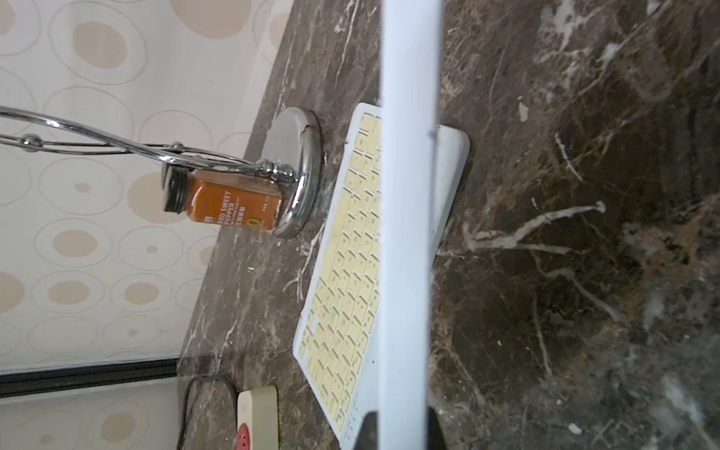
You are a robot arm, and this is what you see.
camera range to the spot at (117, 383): 899 millimetres
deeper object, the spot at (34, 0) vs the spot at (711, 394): The spot at (34, 0)
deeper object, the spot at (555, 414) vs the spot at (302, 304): The spot at (302, 304)
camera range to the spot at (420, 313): 51 millimetres
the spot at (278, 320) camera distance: 462 millimetres
